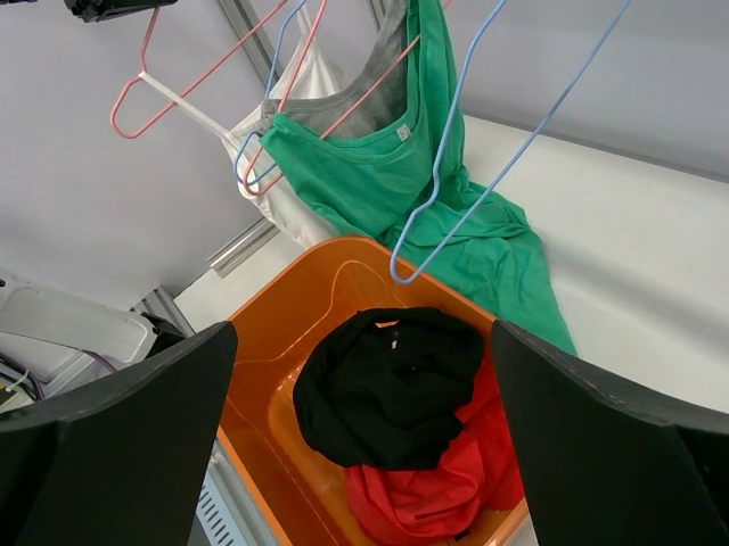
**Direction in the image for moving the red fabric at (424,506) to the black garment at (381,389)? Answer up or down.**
up

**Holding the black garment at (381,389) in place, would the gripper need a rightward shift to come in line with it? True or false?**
true

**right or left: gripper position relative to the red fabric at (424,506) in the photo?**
left

